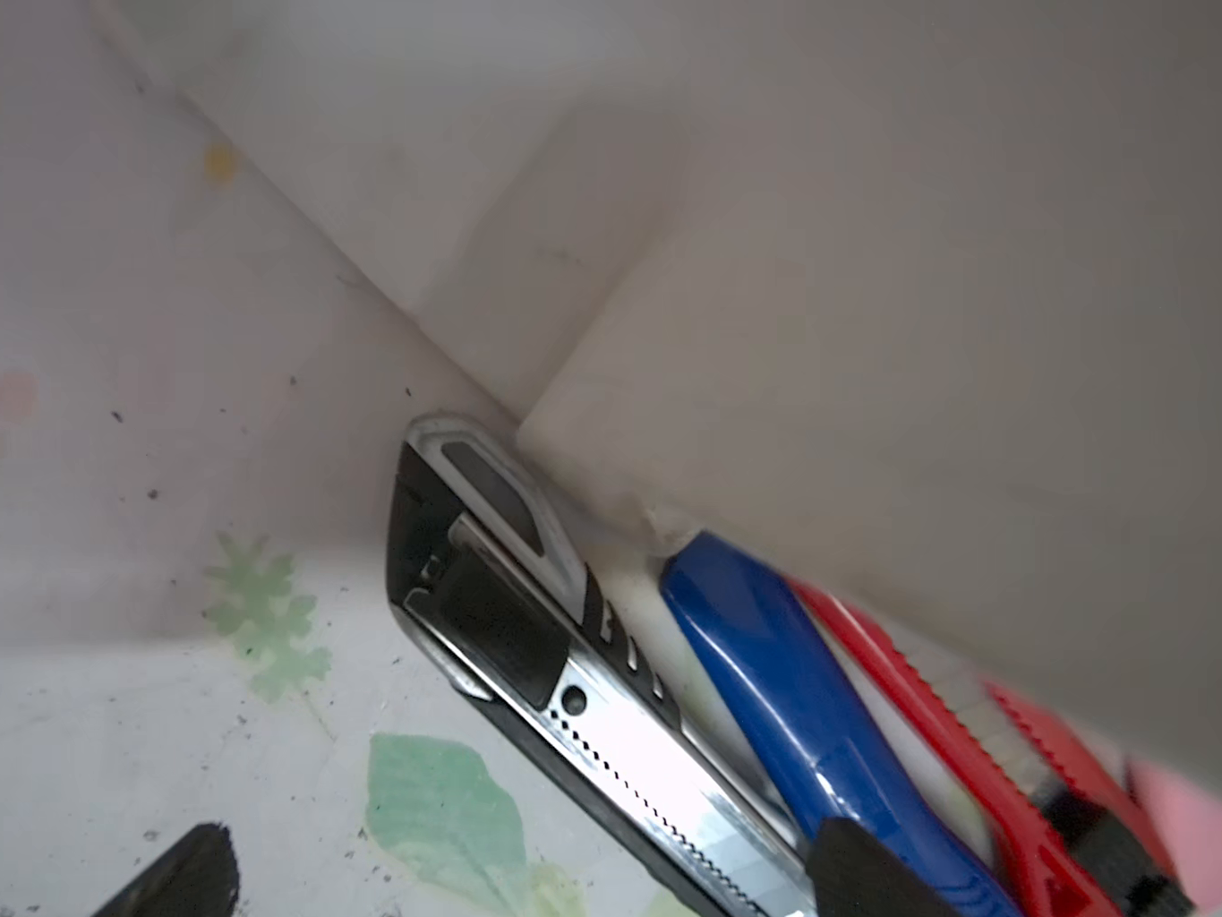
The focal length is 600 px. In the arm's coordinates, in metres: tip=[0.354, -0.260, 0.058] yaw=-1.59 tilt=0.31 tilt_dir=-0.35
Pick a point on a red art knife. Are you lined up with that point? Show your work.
Red art knife: at (990, 772)
Spot straight below the gripper: (515, 755)
Gap right in the picture ~ 0.114 m
Gap up in the picture ~ -0.015 m
Picture right, in the arm's axes = (cos(yaw), sin(yaw)) = (cos(-1.59), sin(-1.59)) = (-0.019, -1.000)
Picture up, in the arm's axes = (-sin(yaw), cos(yaw)) = (1.000, -0.019)
Move = gap right * picture right + gap up * picture up = 0.114 * (-0.019, -1.000) + (-0.015) * (1.000, -0.019) = (-0.017, -0.114) m
Target = tip + move = (0.354, -0.260) + (-0.017, -0.114) = (0.337, -0.374) m
Distance to move = sqrt((-0.017)**2 + (-0.114)**2) = 0.115 m
Lined up (within 0.02 m)? 0.115 >= 0.02, so no
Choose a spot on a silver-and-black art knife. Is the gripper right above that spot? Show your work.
Silver-and-black art knife: at (579, 708)
Spot straight below the gripper: (515, 755)
Gap right in the picture ~ 0.013 m
Gap up in the picture ~ 0.010 m
Picture right, in the arm's axes = (cos(yaw), sin(yaw)) = (cos(-1.59), sin(-1.59)) = (-0.019, -1.000)
Picture up, in the arm's axes = (-sin(yaw), cos(yaw)) = (1.000, -0.019)
Move = gap right * picture right + gap up * picture up = 0.013 * (-0.019, -1.000) + 0.010 * (1.000, -0.019) = (0.010, -0.013) m
Target = tip + move = (0.354, -0.260) + (0.010, -0.013) = (0.364, -0.273) m
Distance to move = sqrt(0.010**2 + (-0.013)**2) = 0.016 m
Lined up (within 0.02 m)? 0.016 < 0.02, so yes
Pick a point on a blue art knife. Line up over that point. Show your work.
Blue art knife: at (806, 708)
Spot straight below the gripper: (515, 755)
Gap right in the picture ~ 0.066 m
Gap up in the picture ~ 0.004 m
Picture right, in the arm's axes = (cos(yaw), sin(yaw)) = (cos(-1.59), sin(-1.59)) = (-0.019, -1.000)
Picture up, in the arm's axes = (-sin(yaw), cos(yaw)) = (1.000, -0.019)
Move = gap right * picture right + gap up * picture up = 0.066 * (-0.019, -1.000) + 0.004 * (1.000, -0.019) = (0.003, -0.066) m
Target = tip + move = (0.354, -0.260) + (0.003, -0.066) = (0.357, -0.326) m
Distance to move = sqrt(0.003**2 + (-0.066)**2) = 0.066 m
Already lined up (within 0.02 m)? 0.066 >= 0.02, so no
